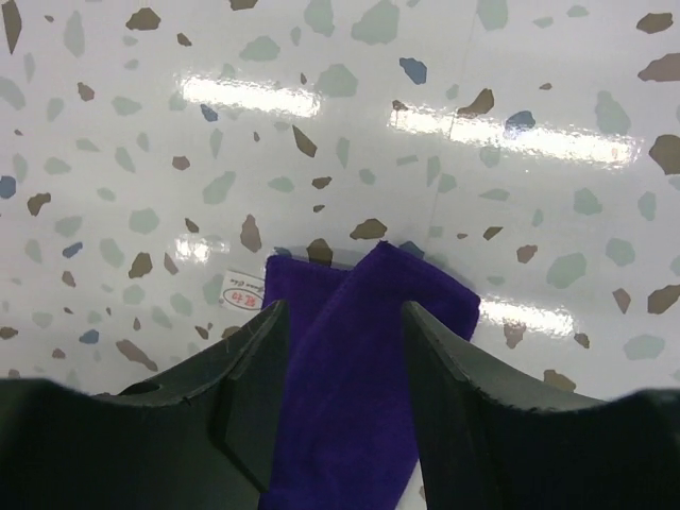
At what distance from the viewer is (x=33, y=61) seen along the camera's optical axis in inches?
9.02

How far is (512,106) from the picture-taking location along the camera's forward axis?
0.649 feet

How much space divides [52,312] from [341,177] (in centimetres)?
20.9

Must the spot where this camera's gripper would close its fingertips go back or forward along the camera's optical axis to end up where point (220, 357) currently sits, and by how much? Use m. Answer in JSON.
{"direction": "back", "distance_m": 0.057}

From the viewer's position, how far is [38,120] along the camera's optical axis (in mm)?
237

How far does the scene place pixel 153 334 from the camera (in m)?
0.26

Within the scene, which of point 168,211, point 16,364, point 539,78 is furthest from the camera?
point 16,364

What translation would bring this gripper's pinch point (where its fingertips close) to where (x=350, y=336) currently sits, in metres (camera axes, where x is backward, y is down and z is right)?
(-0.066, 0.020, 0.002)

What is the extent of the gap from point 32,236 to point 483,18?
0.931ft

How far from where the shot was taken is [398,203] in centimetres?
21.7

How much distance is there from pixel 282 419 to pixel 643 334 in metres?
0.20

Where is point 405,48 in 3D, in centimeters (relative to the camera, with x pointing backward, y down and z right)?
(-19.9, -10.2, 2.7)

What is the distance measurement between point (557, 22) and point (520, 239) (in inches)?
3.95

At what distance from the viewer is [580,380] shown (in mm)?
224

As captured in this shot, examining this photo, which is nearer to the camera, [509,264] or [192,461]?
[192,461]

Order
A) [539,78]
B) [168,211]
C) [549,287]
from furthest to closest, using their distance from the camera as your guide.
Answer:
[168,211]
[549,287]
[539,78]

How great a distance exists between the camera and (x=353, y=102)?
209 mm

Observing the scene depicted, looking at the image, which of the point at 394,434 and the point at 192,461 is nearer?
the point at 192,461

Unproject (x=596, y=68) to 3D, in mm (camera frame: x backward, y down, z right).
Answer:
(-189, -88, 113)

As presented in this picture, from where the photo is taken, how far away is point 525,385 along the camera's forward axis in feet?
0.25

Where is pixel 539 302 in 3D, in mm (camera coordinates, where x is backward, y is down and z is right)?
(-218, 21, 100)

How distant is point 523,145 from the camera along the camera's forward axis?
20.1cm

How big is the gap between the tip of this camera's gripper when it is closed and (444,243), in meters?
0.09

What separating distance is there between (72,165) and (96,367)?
0.13m

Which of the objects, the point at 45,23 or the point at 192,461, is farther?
the point at 45,23

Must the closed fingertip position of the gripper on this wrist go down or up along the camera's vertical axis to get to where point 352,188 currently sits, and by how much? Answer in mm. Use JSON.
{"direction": "up", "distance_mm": 56}
